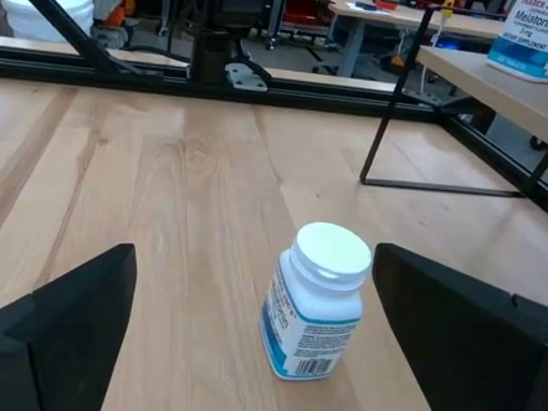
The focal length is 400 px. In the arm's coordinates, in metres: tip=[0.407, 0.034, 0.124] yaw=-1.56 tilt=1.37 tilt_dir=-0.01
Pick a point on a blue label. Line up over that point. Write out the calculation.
Blue label: pixel (311, 340)
Spot straight below the gripper: below the image
Error right in the image ~ 0.051 m
Error up in the image ~ 0.051 m
Image right, in the arm's axes = (cos(yaw), sin(yaw)) = (cos(-1.56), sin(-1.56)) = (0.011, -1.000)
Image up, in the arm's axes = (-sin(yaw), cos(yaw)) = (1.000, 0.011)
Move = error right * image right + error up * image up = 0.051 * (0.011, -1.000) + 0.051 * (1.000, 0.011) = (0.052, -0.050) m
Target = tip + move = (0.407, 0.034) + (0.052, -0.050) = (0.459, -0.016) m
Distance to move = sqrt(0.052**2 + (-0.050)**2) = 0.072 m
Lined up before the move (within 0.02 m)? 0.072 >= 0.02, so no
